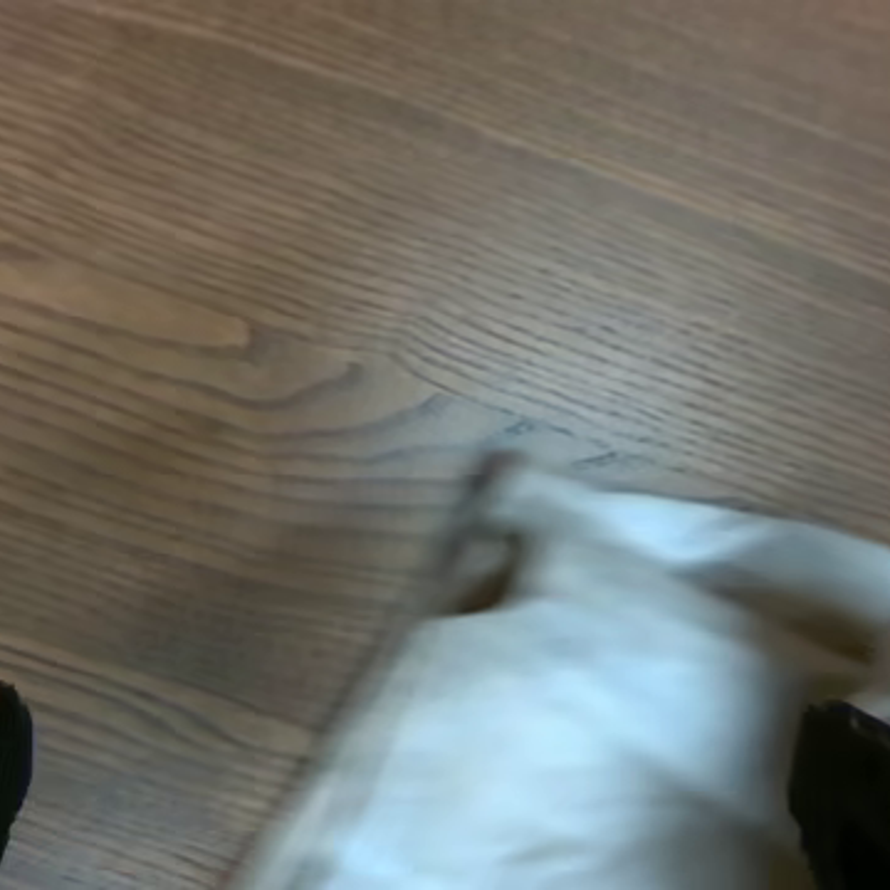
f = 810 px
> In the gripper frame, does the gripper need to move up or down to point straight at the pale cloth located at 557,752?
down
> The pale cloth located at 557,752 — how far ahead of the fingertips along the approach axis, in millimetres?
135mm
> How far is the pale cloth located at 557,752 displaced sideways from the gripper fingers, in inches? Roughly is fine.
right by 2in
